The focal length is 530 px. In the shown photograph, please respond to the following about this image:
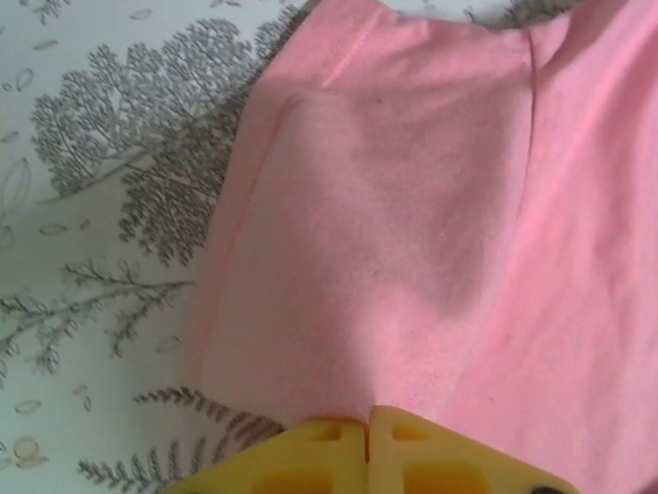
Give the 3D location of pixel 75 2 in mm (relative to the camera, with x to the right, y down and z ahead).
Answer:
(-97, -94, 204)

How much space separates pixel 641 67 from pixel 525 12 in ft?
0.177

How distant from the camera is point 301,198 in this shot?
15.0 centimetres

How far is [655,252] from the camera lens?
0.216 meters

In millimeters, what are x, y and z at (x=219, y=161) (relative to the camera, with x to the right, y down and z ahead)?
(-42, -33, 205)

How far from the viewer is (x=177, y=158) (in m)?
0.204

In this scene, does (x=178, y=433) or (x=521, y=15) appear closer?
(x=178, y=433)

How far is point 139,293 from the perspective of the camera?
0.198m

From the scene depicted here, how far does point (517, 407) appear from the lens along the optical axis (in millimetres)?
207

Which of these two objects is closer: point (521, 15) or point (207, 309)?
point (207, 309)

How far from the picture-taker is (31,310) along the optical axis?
0.194m

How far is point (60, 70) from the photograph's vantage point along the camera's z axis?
20.2 centimetres

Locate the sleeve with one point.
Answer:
[379,225]

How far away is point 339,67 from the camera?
0.666 feet

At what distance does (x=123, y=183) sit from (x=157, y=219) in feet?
0.061

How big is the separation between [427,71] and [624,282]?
0.119 meters

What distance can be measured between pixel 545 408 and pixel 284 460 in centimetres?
16.7
